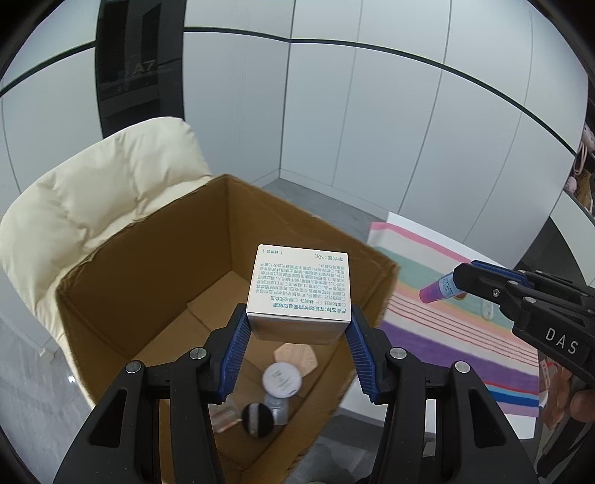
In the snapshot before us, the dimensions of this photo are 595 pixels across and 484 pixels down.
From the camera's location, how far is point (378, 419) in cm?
25.1

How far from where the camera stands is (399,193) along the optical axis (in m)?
1.238

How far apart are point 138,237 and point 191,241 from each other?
9.7 cm

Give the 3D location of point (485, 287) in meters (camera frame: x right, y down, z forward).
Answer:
(0.121, 0.023, 0.107)

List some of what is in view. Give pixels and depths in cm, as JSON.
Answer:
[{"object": "open cardboard box", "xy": [156, 261], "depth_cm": 27.6}, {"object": "white carton", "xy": [300, 288], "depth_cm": 11.4}]

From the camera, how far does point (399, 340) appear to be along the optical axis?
1.135 ft

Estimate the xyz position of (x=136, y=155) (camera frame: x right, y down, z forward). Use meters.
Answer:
(-0.333, -0.201, 0.359)

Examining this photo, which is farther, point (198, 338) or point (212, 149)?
point (212, 149)

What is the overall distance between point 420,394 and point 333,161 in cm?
146.6

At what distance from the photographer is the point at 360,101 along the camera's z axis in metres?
1.033

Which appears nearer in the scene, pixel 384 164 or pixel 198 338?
pixel 198 338

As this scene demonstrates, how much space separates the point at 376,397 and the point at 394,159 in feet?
4.354

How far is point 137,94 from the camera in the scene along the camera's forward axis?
1.582 m

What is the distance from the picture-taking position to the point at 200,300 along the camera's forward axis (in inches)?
15.63

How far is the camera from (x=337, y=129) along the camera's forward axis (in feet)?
3.977

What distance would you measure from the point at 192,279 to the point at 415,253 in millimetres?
502

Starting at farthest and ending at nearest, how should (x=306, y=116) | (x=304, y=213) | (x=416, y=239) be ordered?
(x=306, y=116), (x=416, y=239), (x=304, y=213)

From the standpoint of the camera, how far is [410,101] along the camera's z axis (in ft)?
2.898
